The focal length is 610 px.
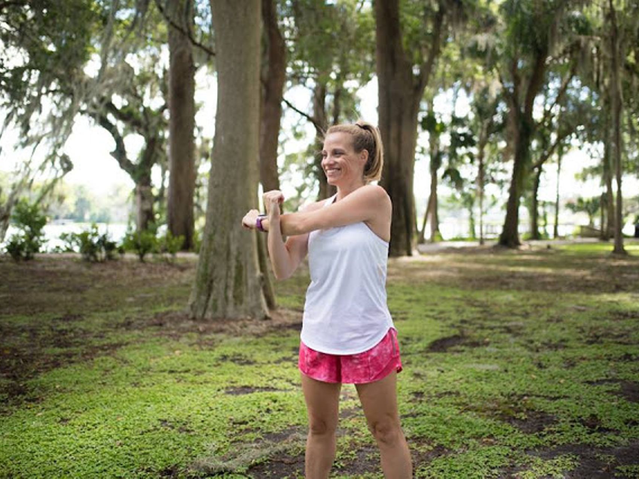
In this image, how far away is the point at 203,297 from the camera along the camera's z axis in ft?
23.7

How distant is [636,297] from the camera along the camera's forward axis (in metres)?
8.80

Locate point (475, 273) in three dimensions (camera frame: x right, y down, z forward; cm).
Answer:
(348, 75, 1343)

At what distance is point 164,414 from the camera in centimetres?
385

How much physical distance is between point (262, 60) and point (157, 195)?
1780cm

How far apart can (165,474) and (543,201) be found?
39.5m

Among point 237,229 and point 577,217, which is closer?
point 237,229

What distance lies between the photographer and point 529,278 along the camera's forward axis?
11.9 meters

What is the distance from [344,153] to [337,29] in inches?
587

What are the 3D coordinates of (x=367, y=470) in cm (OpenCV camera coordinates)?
(24, 117, 306)

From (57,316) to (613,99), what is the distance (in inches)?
603

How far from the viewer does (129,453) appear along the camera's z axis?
3233mm

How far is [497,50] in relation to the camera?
21682 millimetres

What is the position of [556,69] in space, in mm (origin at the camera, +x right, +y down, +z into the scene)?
(9310, -6680, 23653)

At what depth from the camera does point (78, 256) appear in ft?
47.9

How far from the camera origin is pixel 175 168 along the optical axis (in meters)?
17.1

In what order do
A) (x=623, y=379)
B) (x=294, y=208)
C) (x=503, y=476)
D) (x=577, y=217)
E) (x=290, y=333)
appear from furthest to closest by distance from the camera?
1. (x=577, y=217)
2. (x=294, y=208)
3. (x=290, y=333)
4. (x=623, y=379)
5. (x=503, y=476)

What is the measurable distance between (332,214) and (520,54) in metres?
20.7

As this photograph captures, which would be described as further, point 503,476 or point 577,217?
point 577,217

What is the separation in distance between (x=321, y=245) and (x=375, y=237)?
0.21 m

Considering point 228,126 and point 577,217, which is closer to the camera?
point 228,126

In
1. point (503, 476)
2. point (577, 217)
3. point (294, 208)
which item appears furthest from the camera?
point (577, 217)

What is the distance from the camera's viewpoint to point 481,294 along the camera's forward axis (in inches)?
388
